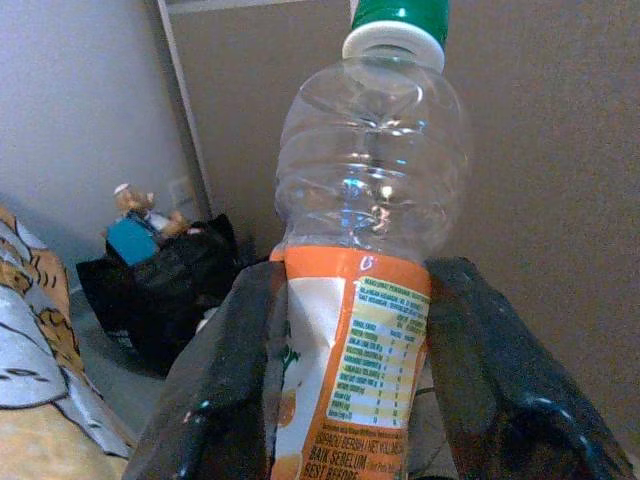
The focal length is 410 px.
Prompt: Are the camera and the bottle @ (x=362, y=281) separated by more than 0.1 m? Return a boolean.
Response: False

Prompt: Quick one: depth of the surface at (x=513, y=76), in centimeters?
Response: 62 cm

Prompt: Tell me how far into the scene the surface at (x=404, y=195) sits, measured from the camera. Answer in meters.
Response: 0.09 m

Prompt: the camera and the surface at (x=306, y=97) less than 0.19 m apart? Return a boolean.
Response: True

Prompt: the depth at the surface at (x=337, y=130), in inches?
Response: 4 in

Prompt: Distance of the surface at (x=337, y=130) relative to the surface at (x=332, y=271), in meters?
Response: 0.03 m

